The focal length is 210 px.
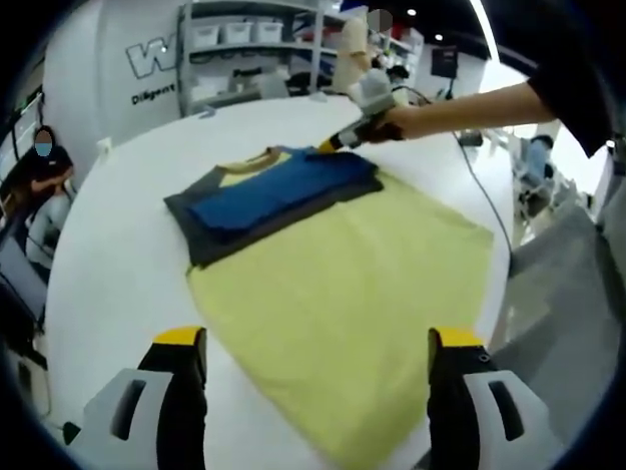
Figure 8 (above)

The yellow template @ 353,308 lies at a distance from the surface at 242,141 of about 18.0 inches.
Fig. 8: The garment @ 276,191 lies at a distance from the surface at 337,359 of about 8.9 inches.
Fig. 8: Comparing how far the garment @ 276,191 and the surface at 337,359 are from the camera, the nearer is the surface at 337,359.
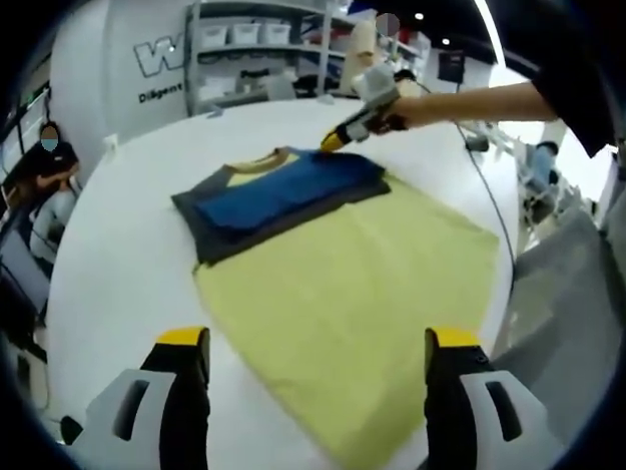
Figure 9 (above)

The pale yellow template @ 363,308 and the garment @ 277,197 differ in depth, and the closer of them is the pale yellow template.
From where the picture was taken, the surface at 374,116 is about 12.7 inches away.
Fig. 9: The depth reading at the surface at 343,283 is 8.0 inches.
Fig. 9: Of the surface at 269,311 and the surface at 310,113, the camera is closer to the surface at 269,311.
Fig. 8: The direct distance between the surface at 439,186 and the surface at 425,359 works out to 13.6 inches.
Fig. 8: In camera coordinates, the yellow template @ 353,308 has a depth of 7.2 inches.
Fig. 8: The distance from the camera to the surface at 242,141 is 18.4 inches.
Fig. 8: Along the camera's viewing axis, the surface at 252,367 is 5.5 inches out.
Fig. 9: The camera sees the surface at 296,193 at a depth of 11.6 inches.
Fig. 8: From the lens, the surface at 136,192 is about 12.1 inches away.
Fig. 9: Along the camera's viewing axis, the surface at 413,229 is 10.5 inches out.
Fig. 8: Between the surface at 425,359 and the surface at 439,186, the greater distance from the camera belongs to the surface at 439,186.
